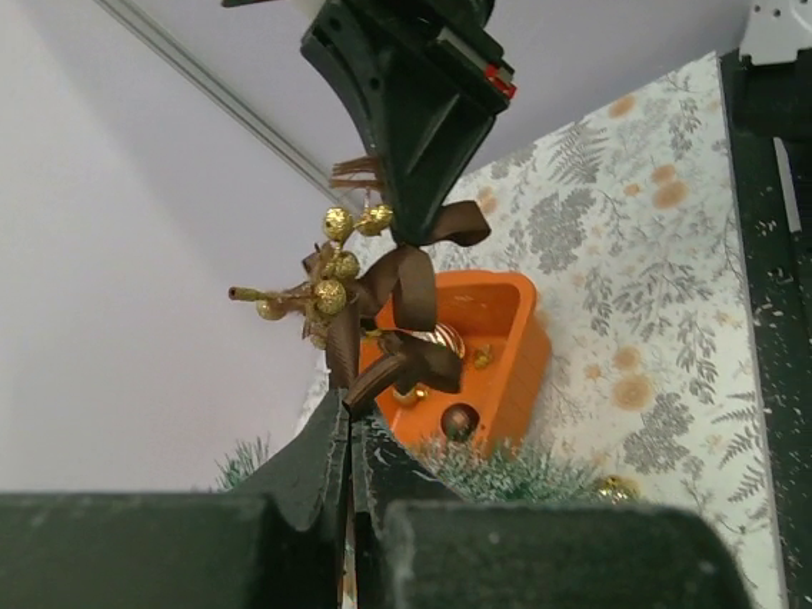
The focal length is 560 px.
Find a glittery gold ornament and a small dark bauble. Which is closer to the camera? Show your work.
Glittery gold ornament: pixel (375, 220), depth ≈ 26.8 cm
Small dark bauble: pixel (461, 419), depth ≈ 66.1 cm
Depths: 26.8 < 66.1
Closer: glittery gold ornament
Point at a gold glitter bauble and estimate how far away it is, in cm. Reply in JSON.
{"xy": [336, 223], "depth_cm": 24.6}
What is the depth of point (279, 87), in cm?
99.6
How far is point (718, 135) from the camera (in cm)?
65.9
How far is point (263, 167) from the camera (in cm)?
107.9
